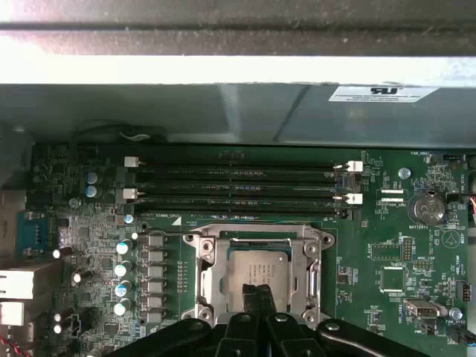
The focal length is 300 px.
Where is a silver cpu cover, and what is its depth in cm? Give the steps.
Pixel: (285, 263)
Opposite edges: (195, 273), (320, 276)
Span in the image = √((320 - 195)² + (276 - 273)²) = 125 px
Physical span ≈ 8.2 cm
Depth = focal length · physical span / span in the image = 300 · 8.2 / 125 = 19.7 cm
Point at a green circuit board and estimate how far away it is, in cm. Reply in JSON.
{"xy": [387, 258], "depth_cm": 19.9}
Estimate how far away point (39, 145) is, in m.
0.201
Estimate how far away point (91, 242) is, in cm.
20.3
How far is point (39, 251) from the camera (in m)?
0.200
